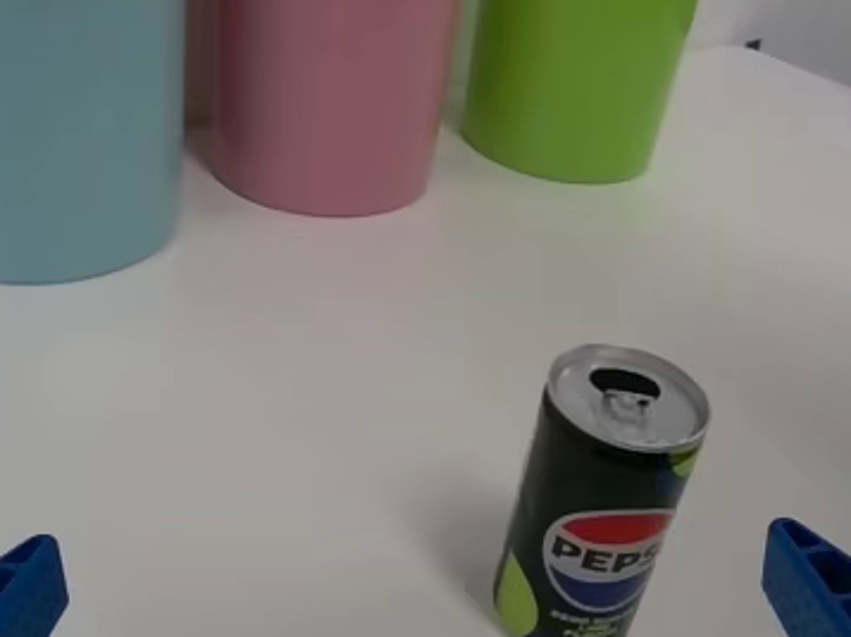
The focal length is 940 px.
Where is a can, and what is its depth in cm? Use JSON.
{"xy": [606, 464], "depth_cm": 28.3}
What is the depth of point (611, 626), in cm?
32.3
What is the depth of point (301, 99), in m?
0.55
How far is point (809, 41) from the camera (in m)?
1.15
